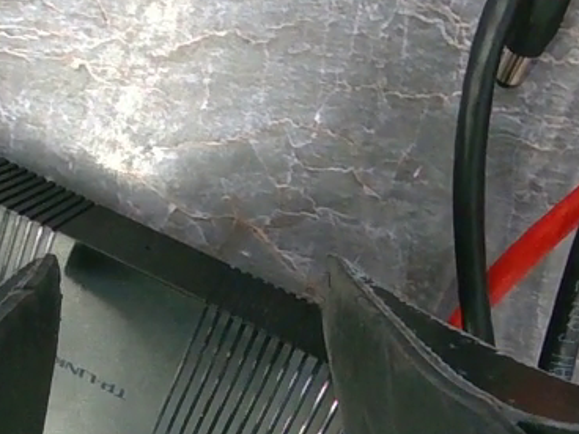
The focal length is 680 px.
Operator: The spot at 375,238 vs the spot at 480,164: is the first one nearer the camera? Reply YES or NO.
Robot: NO
Operator: Estimate the camera's range to the spot at 77,378. Use a full sentence.
Robot: Relative to the camera, the spot at 77,378 sits at a depth of 160 mm.
Operator: What's the camera's distance to the spot at 367,99? Use a full sentence.
Robot: The estimated depth of the spot at 367,99 from the camera is 160 mm.
Operator: Would you say the spot at 424,167 or the spot at 474,98 is farther from the camera? Use a full sentence.
Robot: Between the spot at 474,98 and the spot at 424,167, the one that lies farther from the camera is the spot at 424,167.
Operator: Find the depth of the spot at 88,233. Use a full sentence.
Robot: Looking through the camera, the spot at 88,233 is about 156 mm away.
Operator: How far from the spot at 88,233 is the spot at 367,99? Use a full sentence.
Robot: The segment joining the spot at 367,99 and the spot at 88,233 has a length of 72 mm.
Operator: I'm wondering how far the spot at 474,98 is from the spot at 375,238. Use a full sentence.
Robot: The spot at 474,98 lies at a distance from the spot at 375,238 of about 44 mm.
